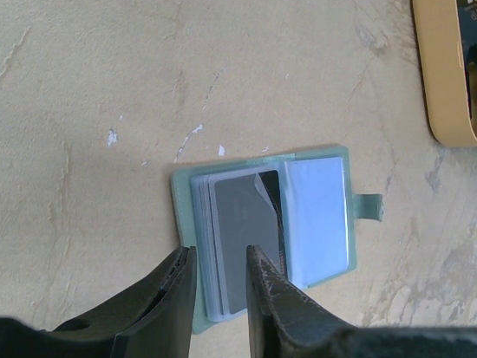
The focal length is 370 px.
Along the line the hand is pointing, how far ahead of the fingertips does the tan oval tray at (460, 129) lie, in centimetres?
20.7 centimetres.

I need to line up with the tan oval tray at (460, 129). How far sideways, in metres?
0.223 metres to the right.

